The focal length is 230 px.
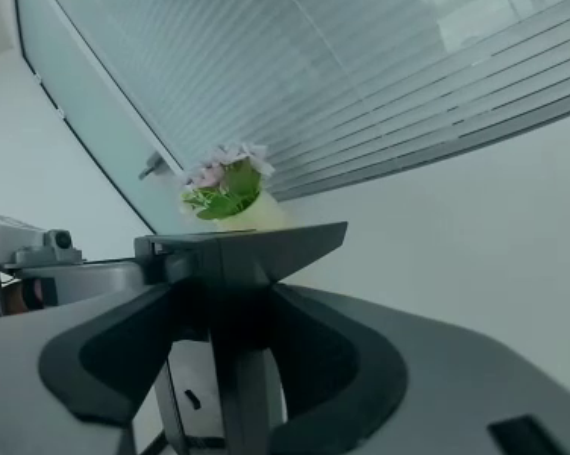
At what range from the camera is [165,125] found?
1.755 feet

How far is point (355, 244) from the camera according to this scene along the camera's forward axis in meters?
0.372

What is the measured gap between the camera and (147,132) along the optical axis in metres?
0.564

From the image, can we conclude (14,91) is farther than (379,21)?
Yes

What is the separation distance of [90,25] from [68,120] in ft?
3.091

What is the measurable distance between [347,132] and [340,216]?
143 mm

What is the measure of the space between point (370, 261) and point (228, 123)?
386 millimetres

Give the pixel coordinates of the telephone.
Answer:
(240, 426)

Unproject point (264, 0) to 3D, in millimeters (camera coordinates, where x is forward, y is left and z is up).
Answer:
(242, 7, 335)

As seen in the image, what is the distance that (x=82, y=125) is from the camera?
815 mm

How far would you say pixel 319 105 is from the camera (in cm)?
36.0

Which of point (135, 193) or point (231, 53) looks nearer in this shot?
point (231, 53)

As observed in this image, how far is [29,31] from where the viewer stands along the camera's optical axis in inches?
15.77

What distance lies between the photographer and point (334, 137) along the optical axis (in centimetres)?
39.5

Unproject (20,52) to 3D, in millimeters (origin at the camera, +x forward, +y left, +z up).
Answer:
(537, 1670, 1056)

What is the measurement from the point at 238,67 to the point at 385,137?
0.286 metres

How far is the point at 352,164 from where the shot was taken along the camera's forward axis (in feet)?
1.395

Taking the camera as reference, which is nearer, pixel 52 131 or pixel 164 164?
pixel 164 164
